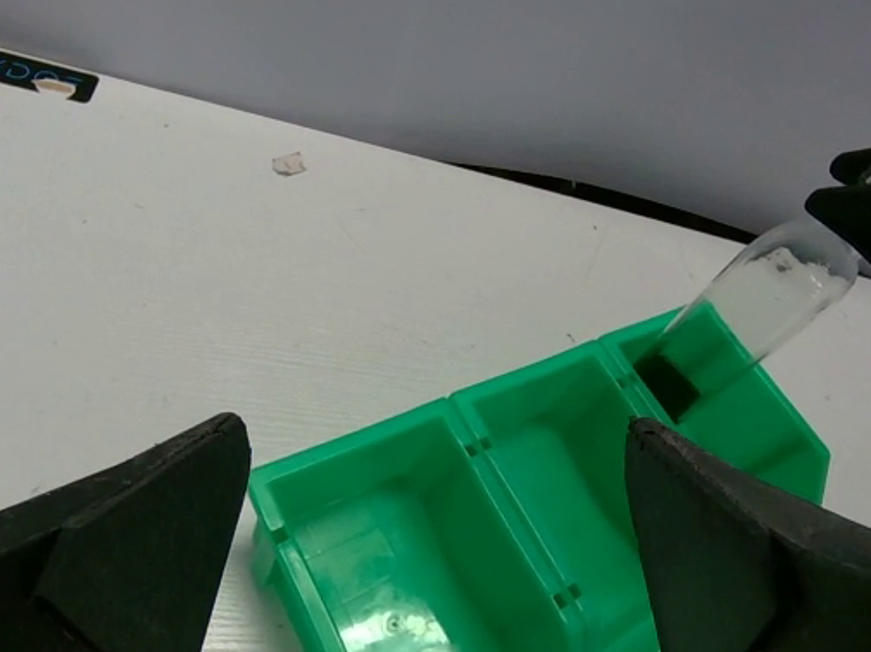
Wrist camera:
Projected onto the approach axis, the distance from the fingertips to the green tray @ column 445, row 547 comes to 8.6cm.
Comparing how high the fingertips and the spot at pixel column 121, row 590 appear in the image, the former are higher.
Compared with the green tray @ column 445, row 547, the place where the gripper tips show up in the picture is higher.
